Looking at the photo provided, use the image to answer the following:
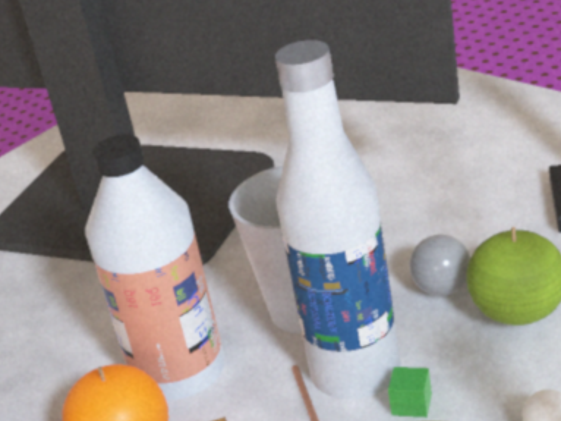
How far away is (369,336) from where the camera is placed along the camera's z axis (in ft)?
2.370

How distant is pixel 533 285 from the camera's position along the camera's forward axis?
0.746 metres

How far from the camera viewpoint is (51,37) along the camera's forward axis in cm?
88.4

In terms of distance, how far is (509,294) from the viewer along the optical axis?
0.748 metres

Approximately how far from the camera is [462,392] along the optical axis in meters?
0.736

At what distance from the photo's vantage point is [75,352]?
0.834m

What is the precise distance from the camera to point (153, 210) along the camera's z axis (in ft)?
2.330

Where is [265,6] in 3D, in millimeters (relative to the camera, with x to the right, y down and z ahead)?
(-11, -144, 827)

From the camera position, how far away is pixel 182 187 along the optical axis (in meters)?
0.988

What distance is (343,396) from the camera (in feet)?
2.450
